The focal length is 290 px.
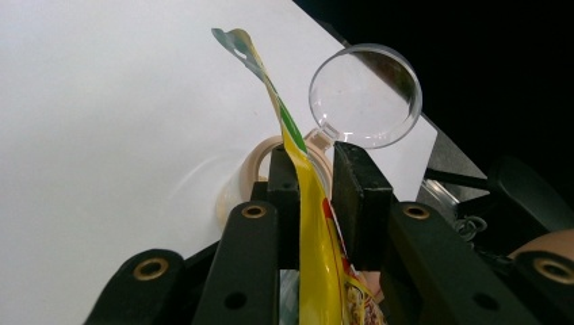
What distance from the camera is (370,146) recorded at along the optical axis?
0.226 metres

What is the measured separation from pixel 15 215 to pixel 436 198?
1536 millimetres

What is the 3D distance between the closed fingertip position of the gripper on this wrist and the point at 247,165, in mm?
109

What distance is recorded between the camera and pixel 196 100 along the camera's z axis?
32.1cm

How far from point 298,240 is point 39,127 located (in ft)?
0.895

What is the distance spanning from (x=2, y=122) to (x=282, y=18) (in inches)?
13.70

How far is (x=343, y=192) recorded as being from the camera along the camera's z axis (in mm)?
93

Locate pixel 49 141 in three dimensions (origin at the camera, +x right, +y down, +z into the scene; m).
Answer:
(-0.200, -0.018, 0.246)

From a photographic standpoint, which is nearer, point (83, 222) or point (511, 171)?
point (83, 222)

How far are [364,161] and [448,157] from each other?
64.60 inches

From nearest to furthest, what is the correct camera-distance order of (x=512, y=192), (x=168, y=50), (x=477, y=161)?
(x=168, y=50)
(x=512, y=192)
(x=477, y=161)

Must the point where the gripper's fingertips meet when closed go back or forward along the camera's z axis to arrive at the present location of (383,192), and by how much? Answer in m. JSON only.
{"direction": "back", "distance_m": 0.034}

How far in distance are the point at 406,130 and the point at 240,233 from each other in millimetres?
177

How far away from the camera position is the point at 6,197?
22.0cm

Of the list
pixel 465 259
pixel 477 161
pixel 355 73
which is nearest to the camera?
pixel 465 259

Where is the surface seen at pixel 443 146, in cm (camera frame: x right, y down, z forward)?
(81.3, -8.2, 152.4)

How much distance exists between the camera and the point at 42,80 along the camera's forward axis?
0.857 feet

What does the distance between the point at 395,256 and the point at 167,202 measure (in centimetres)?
23.8

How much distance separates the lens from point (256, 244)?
0.207 ft

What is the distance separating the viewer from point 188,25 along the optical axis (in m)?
0.355

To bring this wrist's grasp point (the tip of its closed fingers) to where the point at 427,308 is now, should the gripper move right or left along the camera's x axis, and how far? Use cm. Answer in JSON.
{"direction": "right", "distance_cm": 1.6}

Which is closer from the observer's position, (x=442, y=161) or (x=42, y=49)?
(x=42, y=49)

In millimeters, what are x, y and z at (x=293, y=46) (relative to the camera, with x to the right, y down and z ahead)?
(9, -165, 418)

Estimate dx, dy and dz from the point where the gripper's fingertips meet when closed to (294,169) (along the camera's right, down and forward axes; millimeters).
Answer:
(-7, 0, -17)

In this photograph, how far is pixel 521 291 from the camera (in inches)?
2.39

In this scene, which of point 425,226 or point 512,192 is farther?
point 512,192

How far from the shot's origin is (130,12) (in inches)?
12.83
